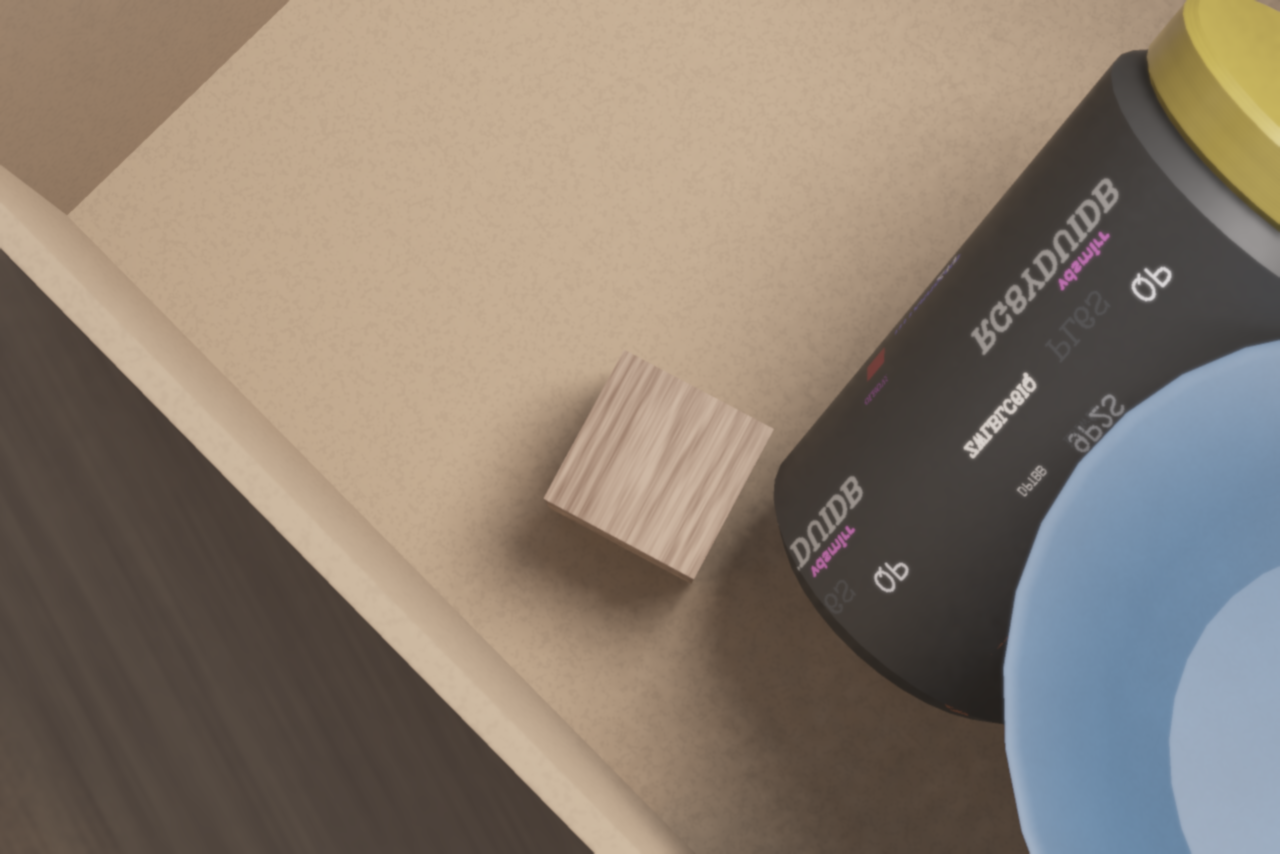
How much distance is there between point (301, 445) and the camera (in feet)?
2.038

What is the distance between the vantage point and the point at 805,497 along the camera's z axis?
1.833ft

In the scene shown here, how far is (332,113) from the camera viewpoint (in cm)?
62.8

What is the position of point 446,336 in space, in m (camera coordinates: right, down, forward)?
(-0.045, -0.021, 0.623)

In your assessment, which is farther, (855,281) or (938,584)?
(855,281)

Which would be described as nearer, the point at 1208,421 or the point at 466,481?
the point at 1208,421

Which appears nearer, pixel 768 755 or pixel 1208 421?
pixel 1208 421

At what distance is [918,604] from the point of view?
21.26 inches

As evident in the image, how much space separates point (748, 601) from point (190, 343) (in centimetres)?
14.2

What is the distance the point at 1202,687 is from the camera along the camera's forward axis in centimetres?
48.0

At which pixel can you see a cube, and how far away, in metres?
[657,466], 0.583 metres

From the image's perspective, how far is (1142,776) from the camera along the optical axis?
466mm

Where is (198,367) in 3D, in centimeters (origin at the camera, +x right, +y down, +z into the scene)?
(-9.2, -1.2, 55.3)

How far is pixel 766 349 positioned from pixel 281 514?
0.642 ft

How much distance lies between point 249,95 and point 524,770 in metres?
0.237

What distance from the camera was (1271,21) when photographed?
20.97 inches

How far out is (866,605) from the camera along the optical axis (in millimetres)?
545

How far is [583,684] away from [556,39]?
0.152 metres
